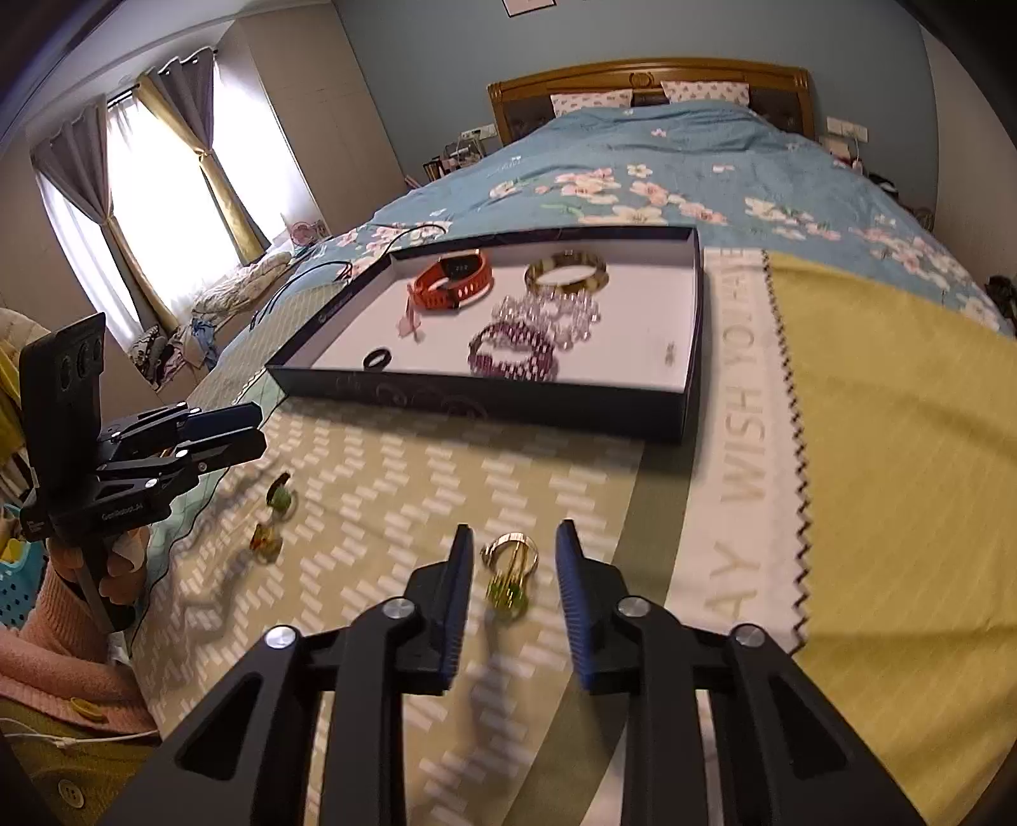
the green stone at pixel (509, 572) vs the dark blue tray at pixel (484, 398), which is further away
The dark blue tray.
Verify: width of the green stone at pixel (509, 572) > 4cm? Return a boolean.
False
